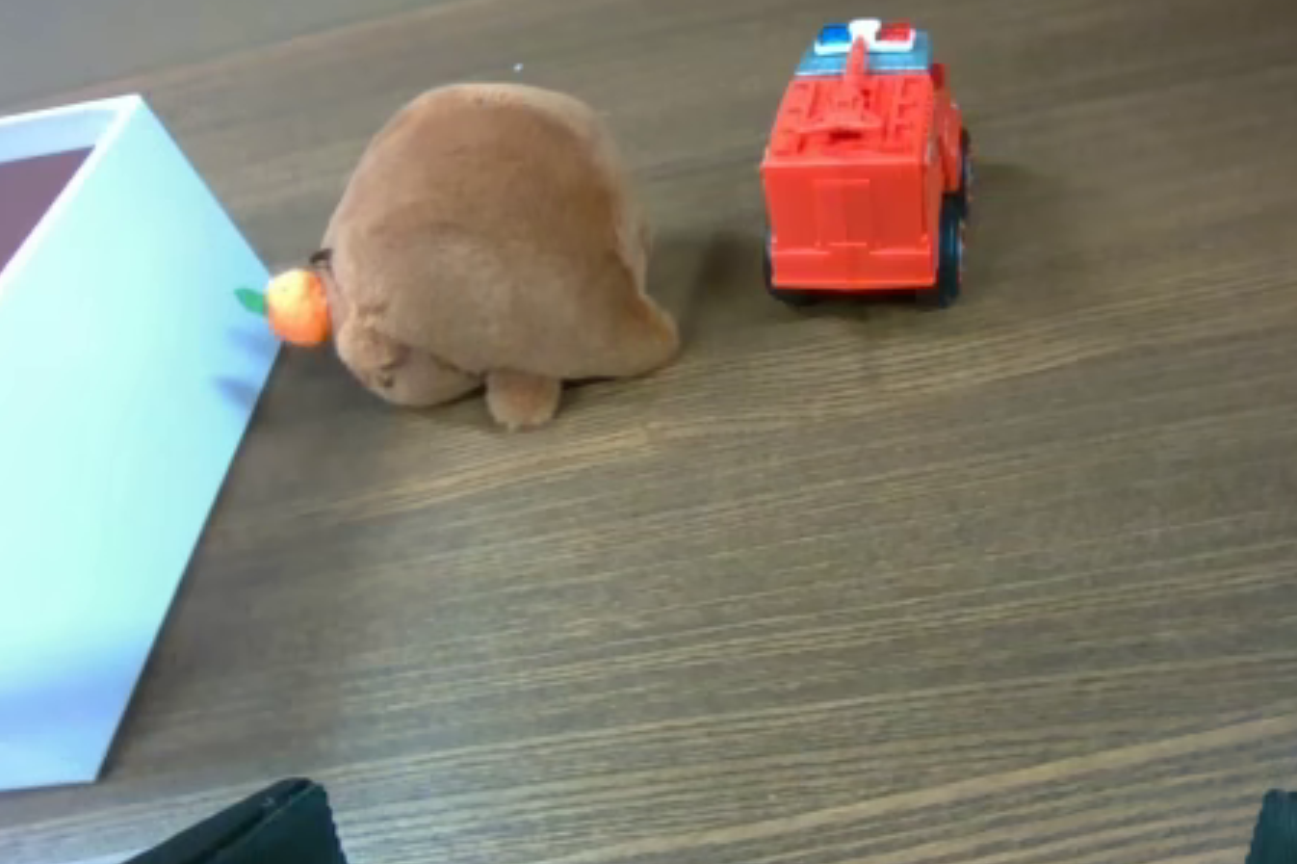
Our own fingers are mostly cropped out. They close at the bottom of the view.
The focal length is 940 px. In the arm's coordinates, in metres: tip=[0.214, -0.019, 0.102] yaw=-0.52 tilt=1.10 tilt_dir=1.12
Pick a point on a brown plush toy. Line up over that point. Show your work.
Brown plush toy: at (469, 287)
Where the gripper would land: below the image
Offset right in the image ≈ -0.105 m
Offset up in the image ≈ 0.181 m
Image right, in the arm's axes = (cos(yaw), sin(yaw)) = (cos(-0.52), sin(-0.52)) = (0.868, -0.497)
Image up, in the arm's axes = (-sin(yaw), cos(yaw)) = (0.497, 0.868)
Move = offset right * image right + offset up * image up = -0.105 * (0.868, -0.497) + 0.181 * (0.497, 0.868) = (-0.001, 0.209) m
Target = tip + move = (0.214, -0.019) + (-0.001, 0.209) = (0.213, 0.190) m
Length of the move = sqrt((-0.001)^2 + 0.209^2) = 0.209 m
Lined up before moving (within 0.02 m)? 0.209 >= 0.02, so no
